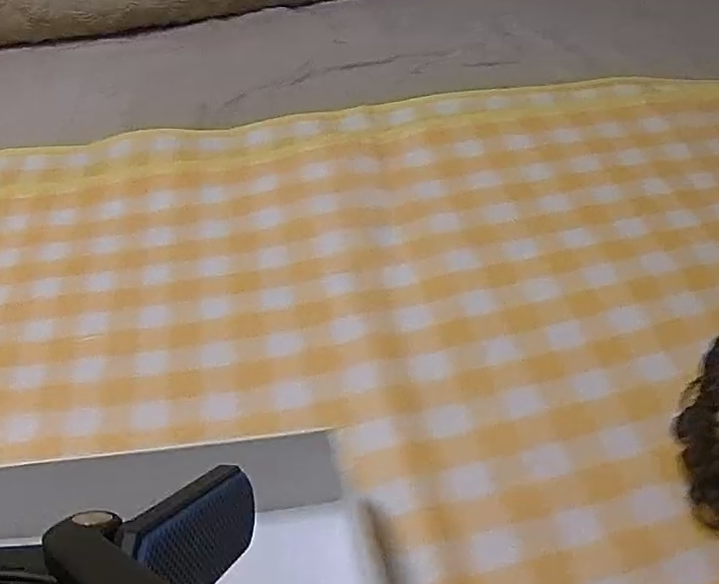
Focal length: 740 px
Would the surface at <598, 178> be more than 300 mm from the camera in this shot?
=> yes
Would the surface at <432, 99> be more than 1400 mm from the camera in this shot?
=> no
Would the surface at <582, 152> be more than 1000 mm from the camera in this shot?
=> no
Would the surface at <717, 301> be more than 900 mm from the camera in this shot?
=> no
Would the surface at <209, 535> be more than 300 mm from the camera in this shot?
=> no
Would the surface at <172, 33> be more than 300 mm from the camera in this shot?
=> yes
